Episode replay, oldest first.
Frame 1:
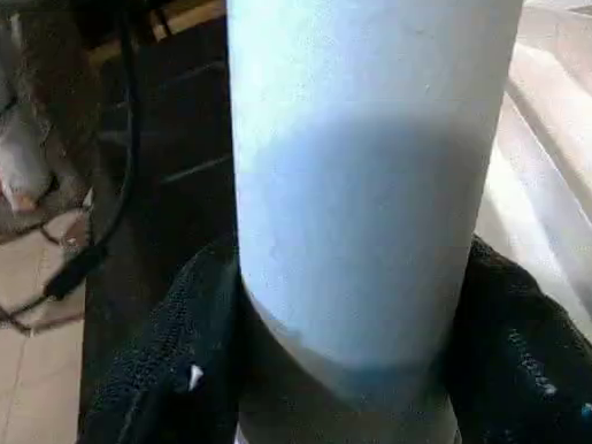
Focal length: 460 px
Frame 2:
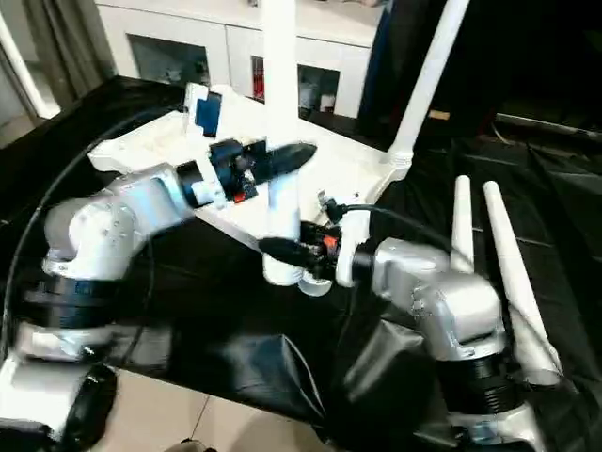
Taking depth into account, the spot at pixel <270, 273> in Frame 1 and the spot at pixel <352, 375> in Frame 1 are 22 mm apart.
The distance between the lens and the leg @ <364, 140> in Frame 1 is 61 mm.
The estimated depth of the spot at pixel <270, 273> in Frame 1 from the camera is 74 mm.
